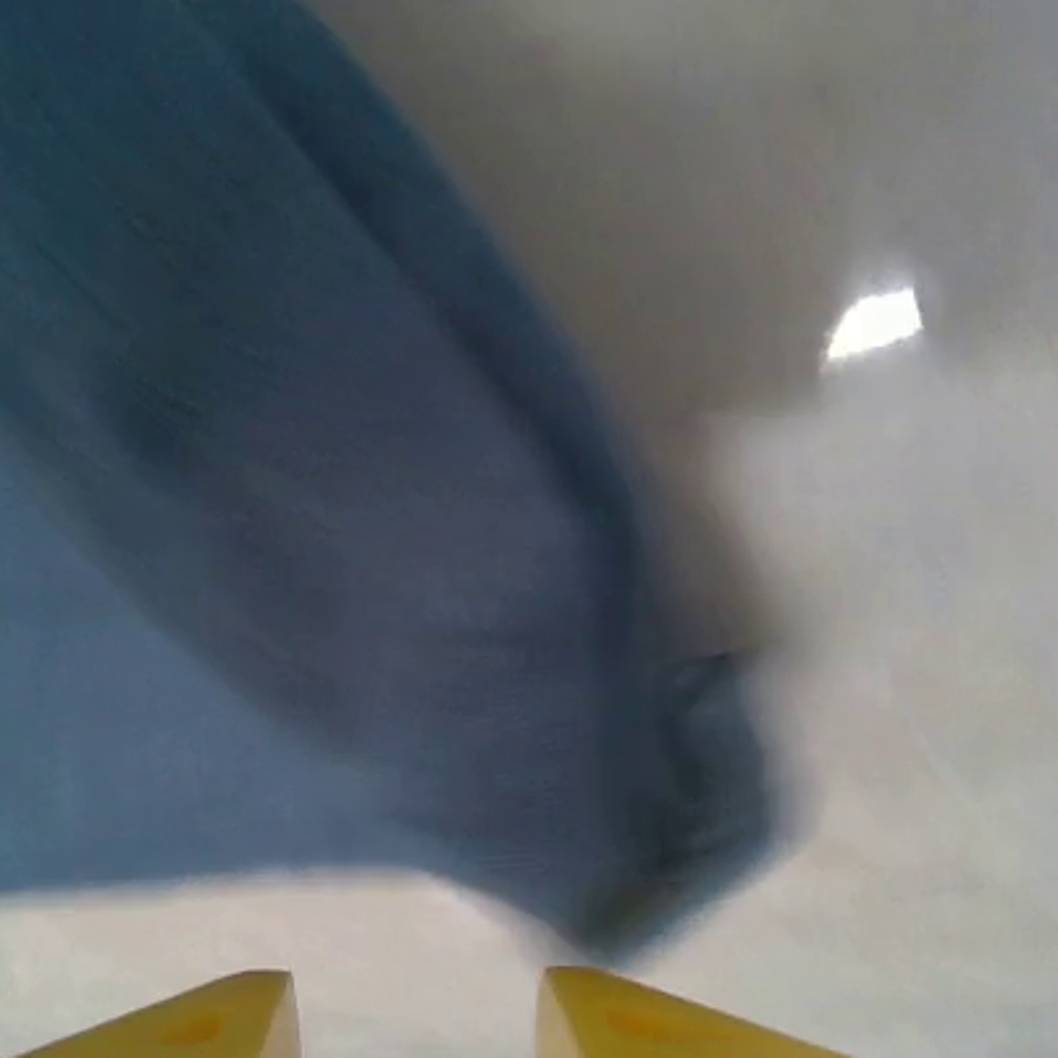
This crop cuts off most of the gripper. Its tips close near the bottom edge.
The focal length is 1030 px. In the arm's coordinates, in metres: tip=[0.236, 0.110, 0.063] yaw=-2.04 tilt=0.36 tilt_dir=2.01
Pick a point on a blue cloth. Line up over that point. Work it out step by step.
Blue cloth: pixel (98, 486)
Spot straight below the gripper: (504, 635)
Error right in the image ≈ -0.052 m
Error up in the image ≈ 0.016 m
Image right, in the arm's axes = (cos(yaw), sin(yaw)) = (cos(-2.04), sin(-2.04)) = (-0.452, -0.892)
Image up, in the arm's axes = (-sin(yaw), cos(yaw)) = (0.892, -0.452)
Move = error right × image right + error up × image up = -0.052 × (-0.452, -0.892) + 0.016 × (0.892, -0.452) = (0.038, 0.039) m
Goal = tip + move = (0.236, 0.110) + (0.038, 0.039) = (0.274, 0.149) m
Distance to move = √(0.038² + 0.039²) = 0.054 m
Already lined up (within 0.02 m)? 0.054 ≥ 0.02, so no
